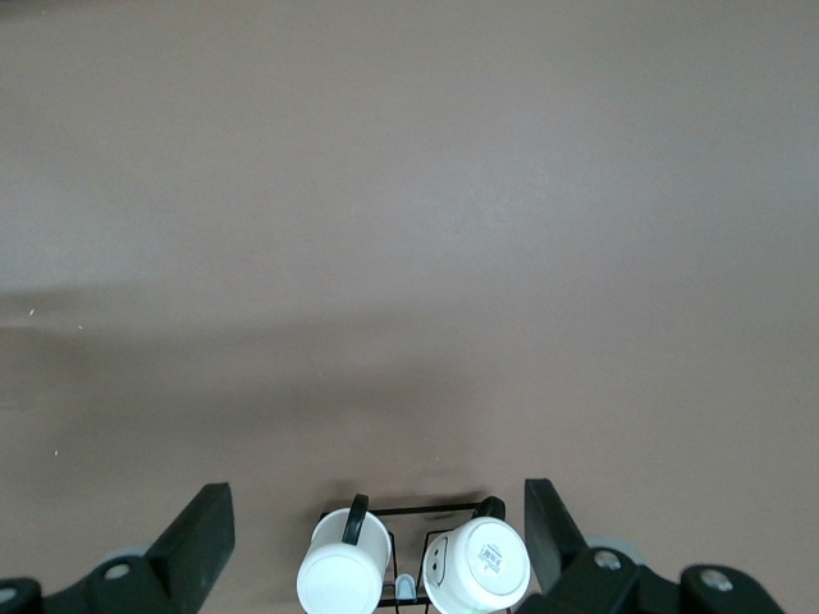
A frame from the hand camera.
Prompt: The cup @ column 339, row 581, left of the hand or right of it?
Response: I'm going with left.

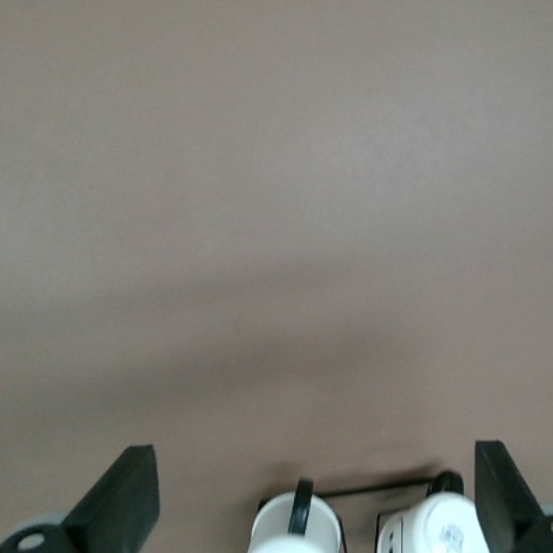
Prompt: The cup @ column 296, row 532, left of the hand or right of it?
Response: I'm going with left.

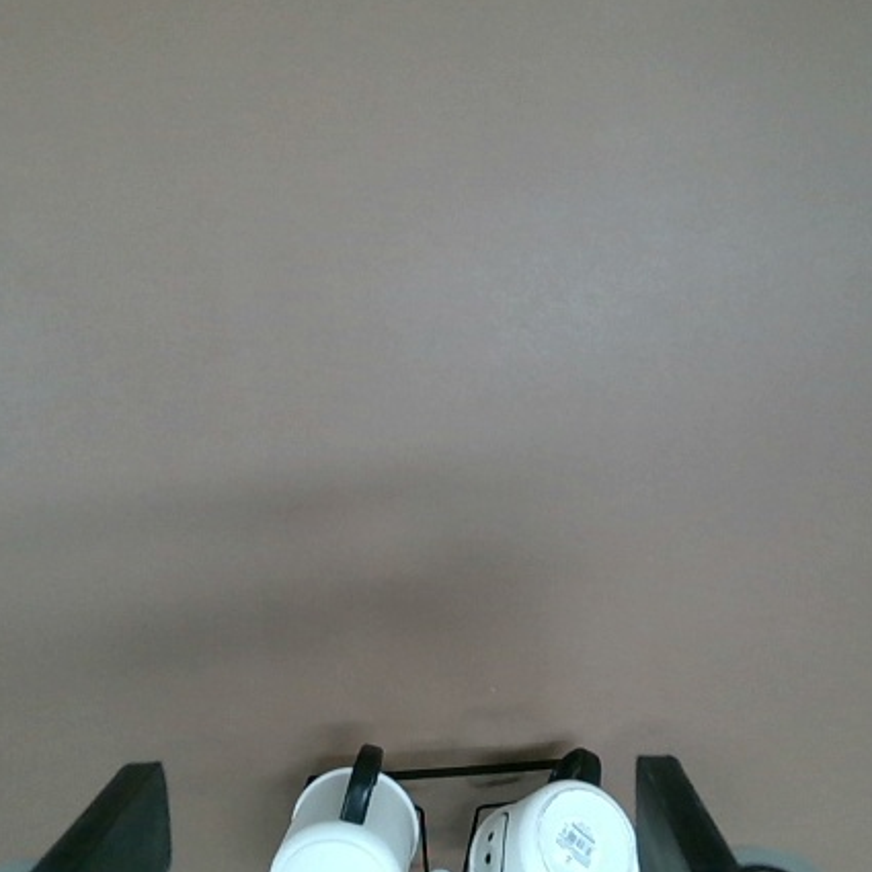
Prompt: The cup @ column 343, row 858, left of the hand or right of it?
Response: I'm going with left.

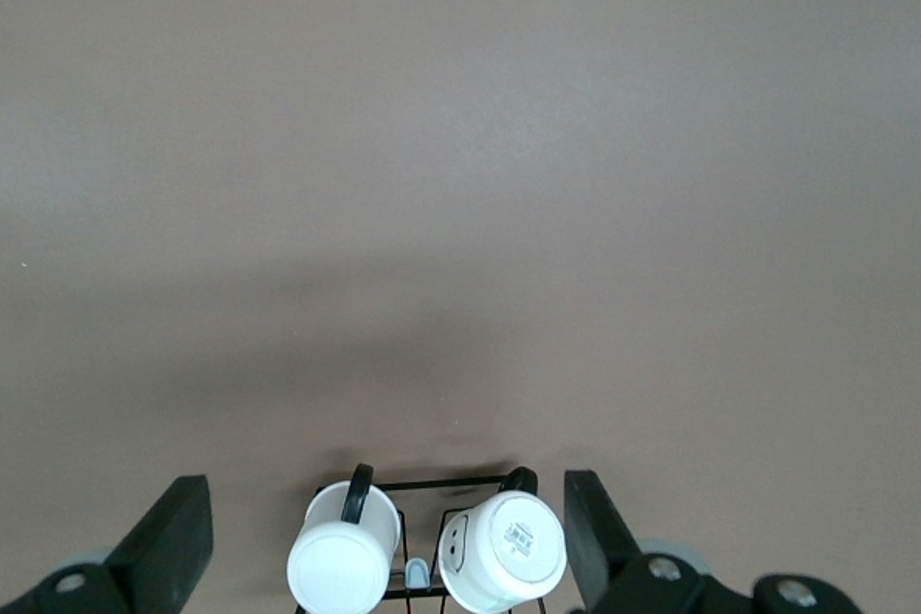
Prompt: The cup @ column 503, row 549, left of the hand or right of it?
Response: I'm going with right.

